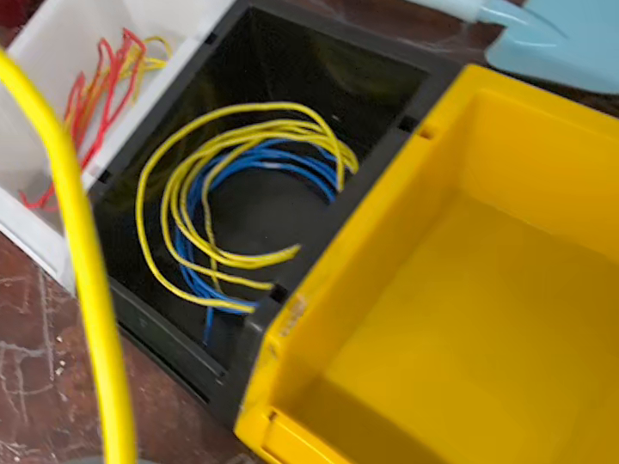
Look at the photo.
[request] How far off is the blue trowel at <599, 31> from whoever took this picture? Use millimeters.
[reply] Around 375 millimeters
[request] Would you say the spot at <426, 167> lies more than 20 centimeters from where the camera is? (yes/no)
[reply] Yes
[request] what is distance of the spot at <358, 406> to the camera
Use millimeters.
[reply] Around 308 millimeters
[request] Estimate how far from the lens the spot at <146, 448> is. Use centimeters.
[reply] Around 30.9 centimeters
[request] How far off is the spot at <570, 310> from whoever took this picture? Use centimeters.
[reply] Around 32.1 centimeters
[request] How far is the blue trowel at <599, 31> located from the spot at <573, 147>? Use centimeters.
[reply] Around 11.8 centimeters
